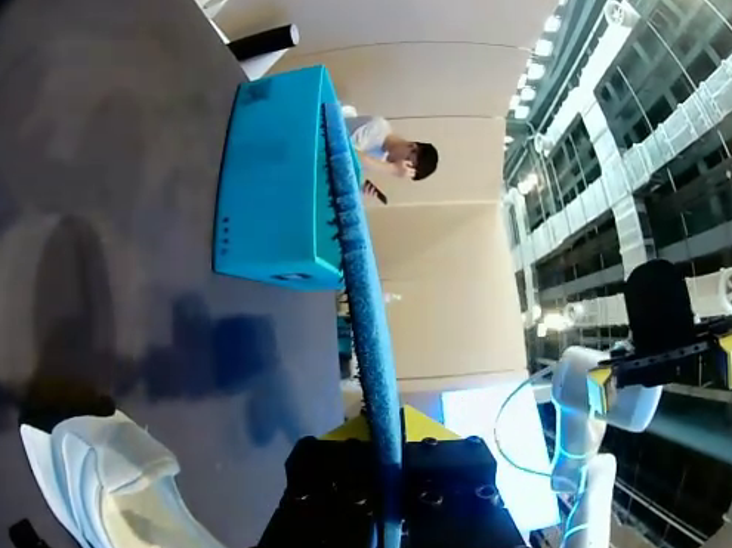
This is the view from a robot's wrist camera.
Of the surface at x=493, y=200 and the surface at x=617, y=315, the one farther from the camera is the surface at x=617, y=315.
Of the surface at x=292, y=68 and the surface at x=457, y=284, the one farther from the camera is the surface at x=457, y=284.
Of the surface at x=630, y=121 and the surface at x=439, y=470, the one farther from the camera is the surface at x=630, y=121.
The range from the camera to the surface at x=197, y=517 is 0.23 m.
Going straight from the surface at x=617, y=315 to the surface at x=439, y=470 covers 5.35 m.
